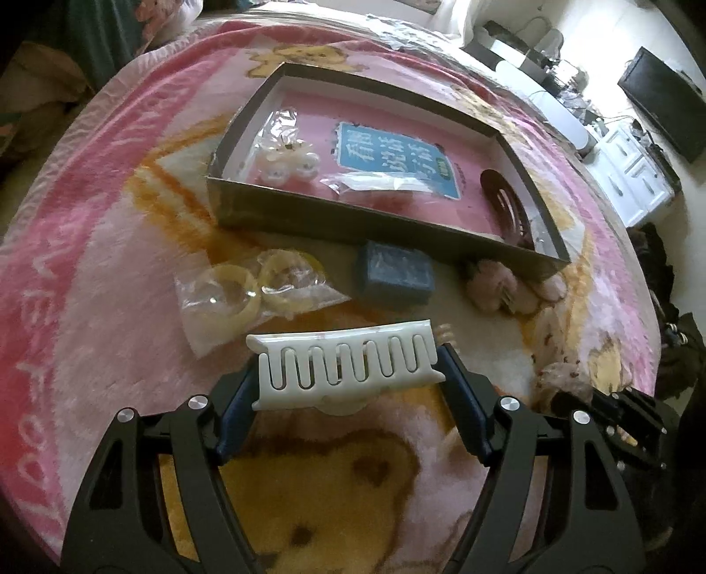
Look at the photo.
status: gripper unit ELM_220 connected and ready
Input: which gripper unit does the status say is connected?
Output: ELM_220
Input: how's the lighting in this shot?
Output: dim and a bit uneven
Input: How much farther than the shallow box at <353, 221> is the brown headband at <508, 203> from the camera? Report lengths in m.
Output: 0.076m
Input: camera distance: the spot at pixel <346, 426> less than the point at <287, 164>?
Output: Yes
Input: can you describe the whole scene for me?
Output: a black gripper is holding a white claw-style hair clip above a pink and yellow blanket with bear pictures on it. behind the clip is an open shallow box with a pink inside, and a few small items lie on the blanket in front of it. a white cabinet and a dark screen are visible in the background on the right.
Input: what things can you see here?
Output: a white claw clip in the gripper, an open shallow box with a few items in it, two yellowish rings in clear bags, a small blue block, some pinkish soft items and a patterned blanket.
